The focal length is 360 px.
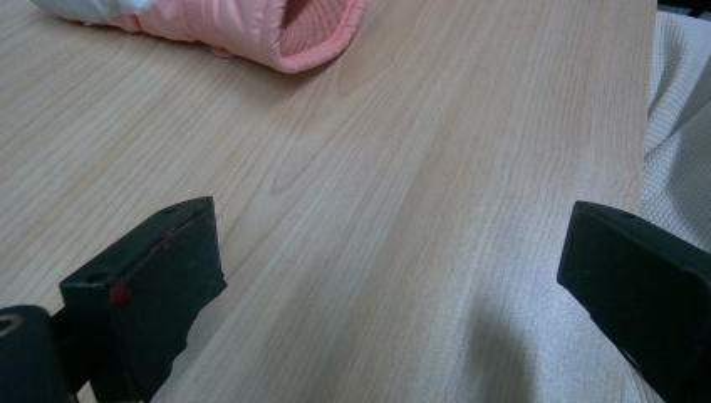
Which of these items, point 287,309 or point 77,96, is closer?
point 287,309

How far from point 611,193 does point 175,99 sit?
0.190 meters

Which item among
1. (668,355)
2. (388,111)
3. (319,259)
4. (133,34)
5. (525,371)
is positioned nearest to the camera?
(668,355)

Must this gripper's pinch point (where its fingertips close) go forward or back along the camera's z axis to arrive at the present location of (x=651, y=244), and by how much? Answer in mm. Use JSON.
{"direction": "back", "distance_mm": 47}

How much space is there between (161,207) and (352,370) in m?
0.093

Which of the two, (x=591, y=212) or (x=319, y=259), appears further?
(x=319, y=259)

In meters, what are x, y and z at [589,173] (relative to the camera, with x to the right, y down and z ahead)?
(0.091, -0.010, 0.139)

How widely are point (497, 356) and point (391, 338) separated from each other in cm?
3.1

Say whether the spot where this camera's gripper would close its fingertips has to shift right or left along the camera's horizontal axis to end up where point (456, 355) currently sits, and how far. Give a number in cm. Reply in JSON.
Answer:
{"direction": "right", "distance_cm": 2.0}

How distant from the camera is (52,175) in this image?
150 mm

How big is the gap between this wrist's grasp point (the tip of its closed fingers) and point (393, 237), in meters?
0.017

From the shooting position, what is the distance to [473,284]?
4.62 inches

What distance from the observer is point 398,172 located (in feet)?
0.469

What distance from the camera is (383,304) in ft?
0.378

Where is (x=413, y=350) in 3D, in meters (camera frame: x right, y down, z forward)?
(0.018, 0.044, 0.107)

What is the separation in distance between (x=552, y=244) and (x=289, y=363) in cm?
9.5

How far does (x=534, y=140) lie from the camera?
5.86 inches

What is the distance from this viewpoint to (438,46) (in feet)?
0.607

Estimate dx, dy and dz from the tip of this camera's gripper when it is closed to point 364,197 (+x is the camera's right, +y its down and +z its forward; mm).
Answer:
(-7, -8, 25)

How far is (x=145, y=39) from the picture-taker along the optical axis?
20.0 cm

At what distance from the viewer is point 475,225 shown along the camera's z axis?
0.422ft

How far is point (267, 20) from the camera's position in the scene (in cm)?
14.5

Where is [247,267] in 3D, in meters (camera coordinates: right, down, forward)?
(-0.036, 0.023, 0.124)

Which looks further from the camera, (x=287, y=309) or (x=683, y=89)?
(x=683, y=89)

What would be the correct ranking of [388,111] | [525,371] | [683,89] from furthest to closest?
[683,89]
[388,111]
[525,371]

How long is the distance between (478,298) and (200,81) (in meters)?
0.159
